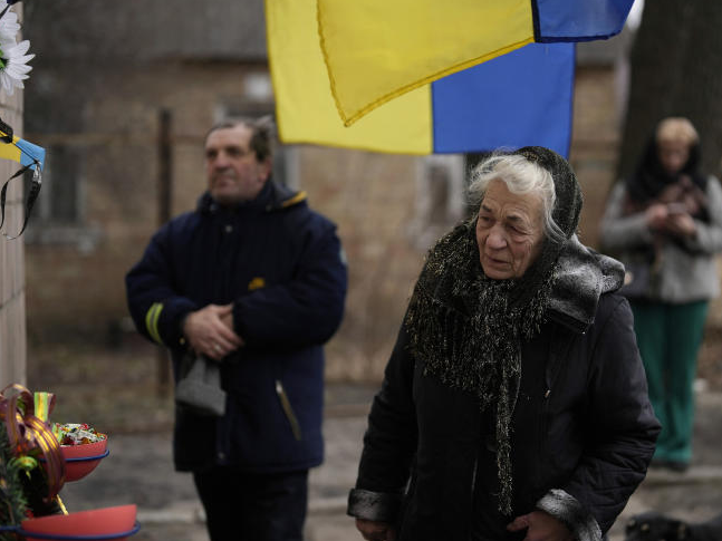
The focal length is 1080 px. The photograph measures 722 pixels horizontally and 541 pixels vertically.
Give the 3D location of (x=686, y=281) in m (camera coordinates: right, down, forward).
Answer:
(1.95, 0.07, 6.34)

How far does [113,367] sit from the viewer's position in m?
11.2

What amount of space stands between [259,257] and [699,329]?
347 cm

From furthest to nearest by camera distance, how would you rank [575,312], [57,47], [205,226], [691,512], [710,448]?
1. [57,47]
2. [710,448]
3. [691,512]
4. [205,226]
5. [575,312]

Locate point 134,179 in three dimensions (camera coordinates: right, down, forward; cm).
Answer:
(-270, -109, 1298)

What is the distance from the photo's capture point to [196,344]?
12.8ft

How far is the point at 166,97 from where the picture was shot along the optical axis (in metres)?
14.0

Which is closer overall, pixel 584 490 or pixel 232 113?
pixel 584 490

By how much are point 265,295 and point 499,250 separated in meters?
1.39

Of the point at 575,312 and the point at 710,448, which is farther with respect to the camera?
the point at 710,448

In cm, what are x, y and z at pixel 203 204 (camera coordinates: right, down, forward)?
(-60, -25, 414)

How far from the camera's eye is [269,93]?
1470cm

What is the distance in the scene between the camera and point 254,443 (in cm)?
392

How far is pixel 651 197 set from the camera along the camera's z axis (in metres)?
6.38

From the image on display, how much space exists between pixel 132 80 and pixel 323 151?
2607 millimetres

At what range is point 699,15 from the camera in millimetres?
7649

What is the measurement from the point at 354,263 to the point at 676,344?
13.2 feet

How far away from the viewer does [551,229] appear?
274cm

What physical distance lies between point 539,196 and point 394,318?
22.0 ft

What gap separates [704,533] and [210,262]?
216 centimetres

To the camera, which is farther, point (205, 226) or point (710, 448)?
point (710, 448)

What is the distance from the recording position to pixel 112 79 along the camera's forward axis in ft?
39.6

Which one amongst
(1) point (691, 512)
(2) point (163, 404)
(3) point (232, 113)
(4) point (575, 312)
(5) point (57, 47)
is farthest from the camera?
(3) point (232, 113)
